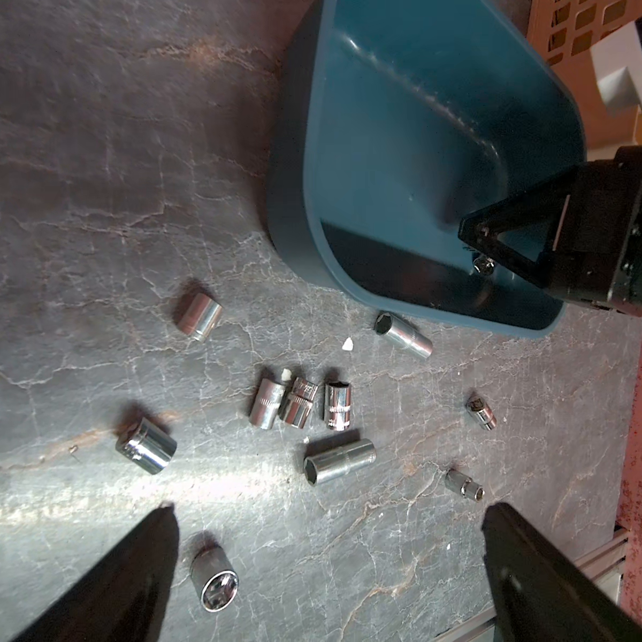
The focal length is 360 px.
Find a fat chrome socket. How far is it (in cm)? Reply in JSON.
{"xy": [336, 391], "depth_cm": 22.3}
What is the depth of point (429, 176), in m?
0.268
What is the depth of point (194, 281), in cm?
18.3
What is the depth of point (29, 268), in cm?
14.5
